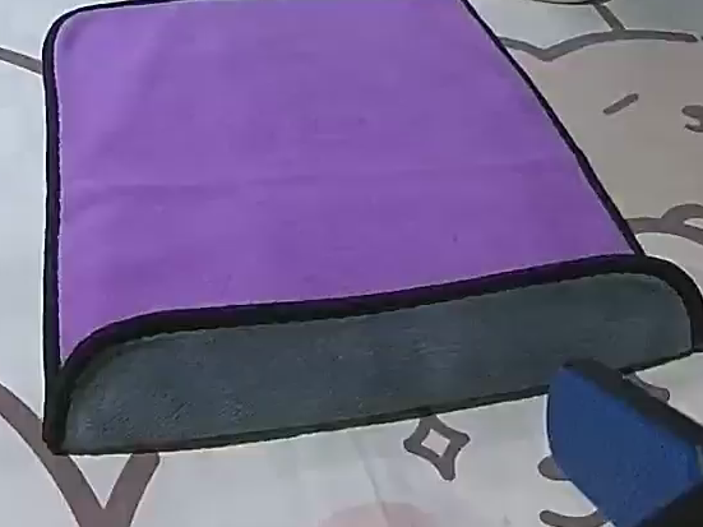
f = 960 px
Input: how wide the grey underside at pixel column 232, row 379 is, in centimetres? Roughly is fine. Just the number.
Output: 4
